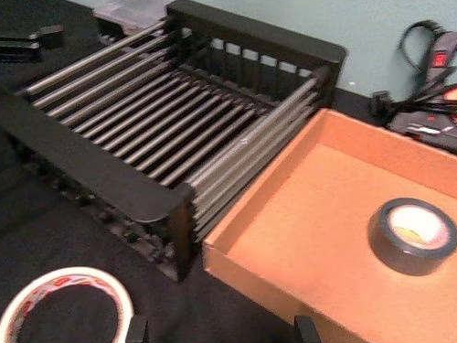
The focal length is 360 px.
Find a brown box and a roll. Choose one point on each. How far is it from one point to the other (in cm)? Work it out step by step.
Brown box: at (291, 247), depth ~ 29.6 cm
Roll: at (429, 238), depth ~ 28.9 cm
Gap in the image plane ~ 11.1 cm
Depth gap = 29.6 - 28.9 = 0.7 cm
Total distance = sqrt(gap in the image plane**2 + depth gap**2) = sqrt(11.1**2 + 0.7**2) = 11.1 cm
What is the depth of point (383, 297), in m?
0.266
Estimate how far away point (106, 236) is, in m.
0.311
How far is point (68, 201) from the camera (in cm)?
33.8
